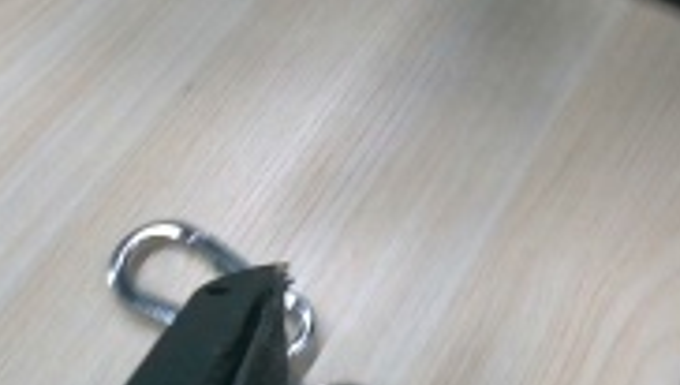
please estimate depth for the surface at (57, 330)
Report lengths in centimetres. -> 17.4
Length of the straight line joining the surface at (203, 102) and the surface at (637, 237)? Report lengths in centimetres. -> 10.7
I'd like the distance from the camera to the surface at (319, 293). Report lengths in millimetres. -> 176
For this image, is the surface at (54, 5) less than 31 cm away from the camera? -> Yes
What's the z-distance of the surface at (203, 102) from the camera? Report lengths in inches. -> 7.9
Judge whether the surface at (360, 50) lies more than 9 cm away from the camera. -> Yes
